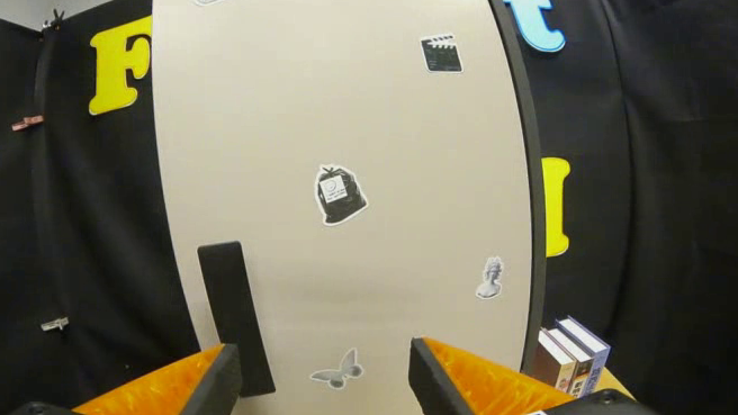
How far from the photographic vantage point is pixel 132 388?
9.0cm

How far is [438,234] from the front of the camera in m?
0.326

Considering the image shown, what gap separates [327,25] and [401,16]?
7.7 centimetres

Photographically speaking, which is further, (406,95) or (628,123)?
(628,123)

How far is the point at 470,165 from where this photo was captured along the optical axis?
338mm

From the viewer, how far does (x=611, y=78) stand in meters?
0.909

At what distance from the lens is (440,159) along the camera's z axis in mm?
323

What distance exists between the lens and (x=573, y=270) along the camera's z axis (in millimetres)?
975

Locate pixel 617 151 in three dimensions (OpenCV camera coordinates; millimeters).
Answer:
(772, -182, 937)

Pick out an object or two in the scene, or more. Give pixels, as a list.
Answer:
- long black handle (234, 317)

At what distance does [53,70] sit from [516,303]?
135.3 cm

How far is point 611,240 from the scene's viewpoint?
969 mm

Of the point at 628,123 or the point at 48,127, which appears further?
the point at 628,123

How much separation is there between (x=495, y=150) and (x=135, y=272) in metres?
0.947

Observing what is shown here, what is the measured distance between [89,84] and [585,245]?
157.6cm

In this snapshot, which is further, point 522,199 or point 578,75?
point 578,75

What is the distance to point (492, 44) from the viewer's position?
0.347 meters

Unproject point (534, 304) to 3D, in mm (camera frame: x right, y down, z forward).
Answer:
(197, 130, 389)
